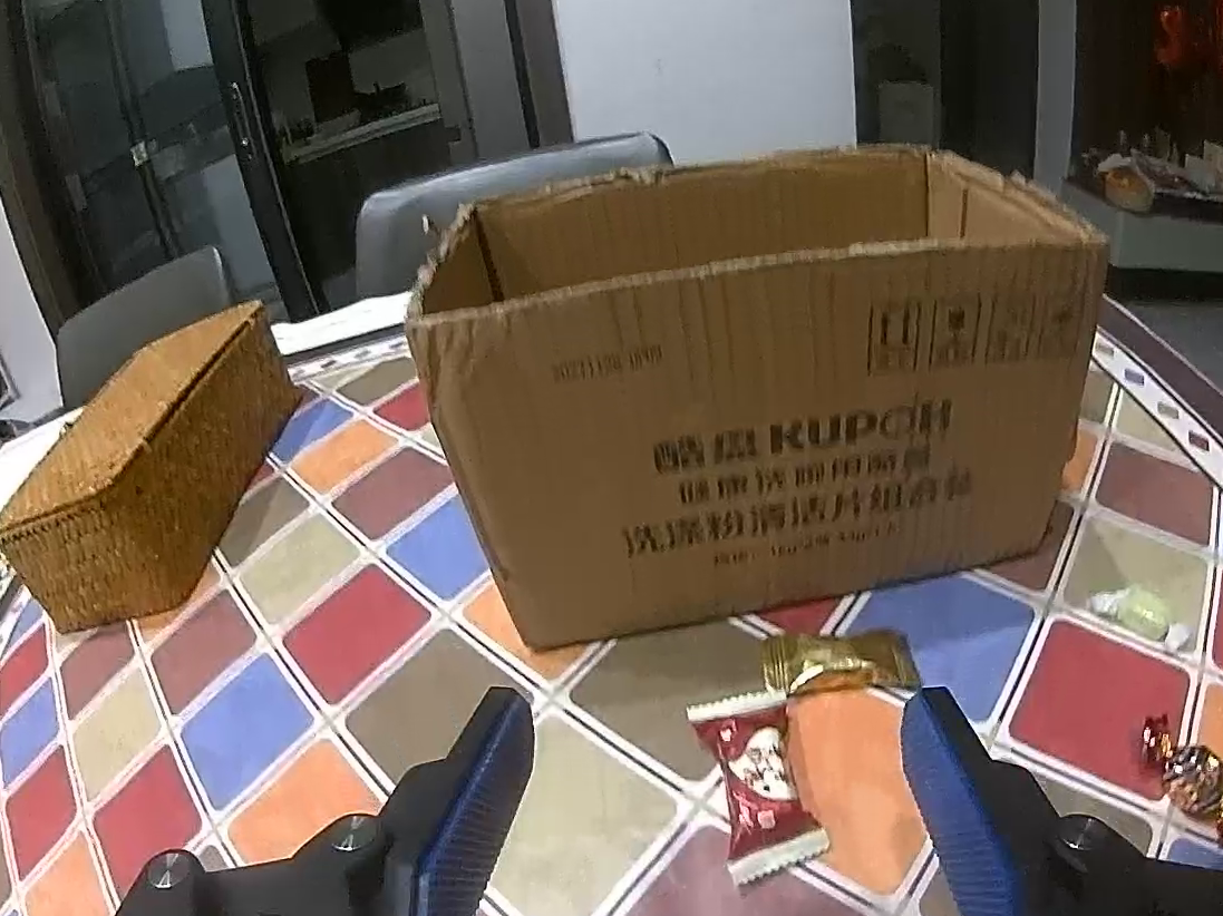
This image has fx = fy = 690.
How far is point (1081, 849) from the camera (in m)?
0.070
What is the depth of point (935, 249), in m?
0.181
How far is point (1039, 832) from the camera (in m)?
0.076
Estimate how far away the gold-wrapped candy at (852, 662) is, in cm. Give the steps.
Real size ≈ 5.7 cm
Edges: (763, 665), (912, 660)
Size in the image = √((912 - 763)² + (665 - 660)²) = 149 px
Depth = focal length · real size / size in the image = 690 · 5.7 / 149 = 26.4 cm
